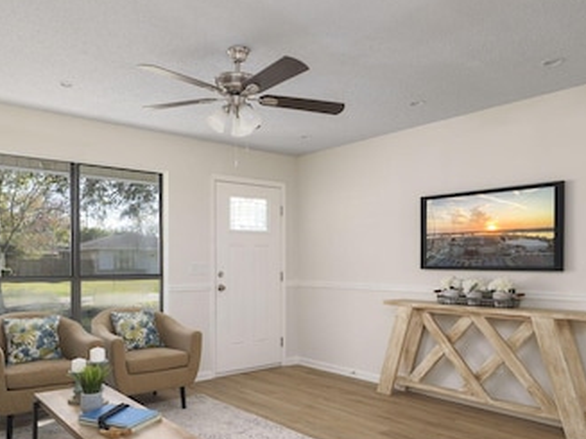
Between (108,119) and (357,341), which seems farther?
(357,341)

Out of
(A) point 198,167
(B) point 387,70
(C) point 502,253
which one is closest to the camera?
(B) point 387,70

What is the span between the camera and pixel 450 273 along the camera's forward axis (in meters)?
4.63

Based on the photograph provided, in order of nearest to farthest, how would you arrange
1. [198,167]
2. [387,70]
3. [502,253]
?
[387,70]
[502,253]
[198,167]

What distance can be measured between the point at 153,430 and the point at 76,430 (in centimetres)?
35

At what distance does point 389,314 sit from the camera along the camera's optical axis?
5.03 meters

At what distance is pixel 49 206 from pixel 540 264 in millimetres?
4061

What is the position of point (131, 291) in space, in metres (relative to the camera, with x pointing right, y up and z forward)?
(-1.59, -0.70, 4.58)

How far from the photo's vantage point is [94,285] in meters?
4.33

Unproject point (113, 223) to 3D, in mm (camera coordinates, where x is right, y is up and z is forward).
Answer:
(-1721, -40, 4517)

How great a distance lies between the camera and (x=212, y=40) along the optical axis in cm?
291

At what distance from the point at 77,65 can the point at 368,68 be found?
1.90 meters

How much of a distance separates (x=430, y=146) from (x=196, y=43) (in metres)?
2.70

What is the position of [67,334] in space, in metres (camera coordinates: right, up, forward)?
(-1.82, -0.92, 3.66)

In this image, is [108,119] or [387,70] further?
[108,119]

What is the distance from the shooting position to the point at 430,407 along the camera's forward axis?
4233mm

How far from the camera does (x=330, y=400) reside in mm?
4320

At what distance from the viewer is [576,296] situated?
3.93 m

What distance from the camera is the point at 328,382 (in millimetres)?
4965

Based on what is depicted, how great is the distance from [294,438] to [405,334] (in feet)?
5.29

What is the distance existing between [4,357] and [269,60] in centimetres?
274

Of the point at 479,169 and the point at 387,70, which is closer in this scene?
the point at 387,70

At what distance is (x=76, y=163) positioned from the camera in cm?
427
